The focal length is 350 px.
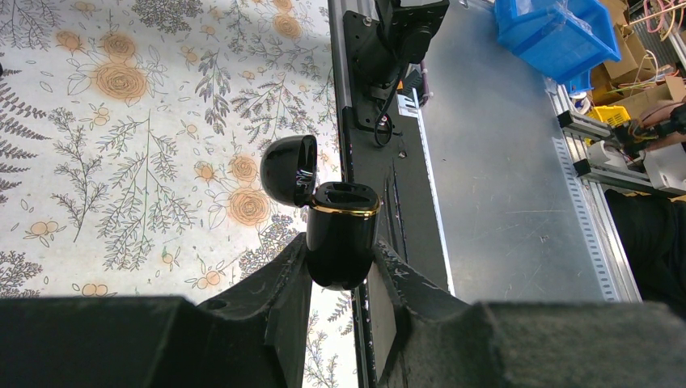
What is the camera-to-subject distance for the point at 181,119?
13.75 inches

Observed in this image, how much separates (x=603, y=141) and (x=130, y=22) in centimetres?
87.2

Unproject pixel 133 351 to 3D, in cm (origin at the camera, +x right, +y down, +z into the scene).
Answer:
(-1.9, 1.4, 3.1)

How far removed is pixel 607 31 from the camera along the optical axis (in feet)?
2.375

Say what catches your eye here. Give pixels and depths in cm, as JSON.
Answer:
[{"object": "black charging case", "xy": [341, 234], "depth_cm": 10.1}, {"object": "blue bin", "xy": [559, 33], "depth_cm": 65.5}]

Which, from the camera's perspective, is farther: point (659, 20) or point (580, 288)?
point (659, 20)

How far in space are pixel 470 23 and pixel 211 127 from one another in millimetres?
571

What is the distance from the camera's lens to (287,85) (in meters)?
0.425

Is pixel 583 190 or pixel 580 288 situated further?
pixel 583 190

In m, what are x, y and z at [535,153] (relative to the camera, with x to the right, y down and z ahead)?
(0.349, -0.080, 0.630)

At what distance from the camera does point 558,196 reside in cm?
61.8

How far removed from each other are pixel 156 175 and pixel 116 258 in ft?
0.265

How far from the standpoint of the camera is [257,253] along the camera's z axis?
0.338 meters

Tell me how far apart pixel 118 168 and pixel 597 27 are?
3.064ft

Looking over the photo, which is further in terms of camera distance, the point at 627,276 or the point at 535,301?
the point at 627,276

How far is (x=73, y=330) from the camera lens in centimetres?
3.2

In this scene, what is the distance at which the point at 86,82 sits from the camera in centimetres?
31.9

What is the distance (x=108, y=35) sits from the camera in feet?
1.125
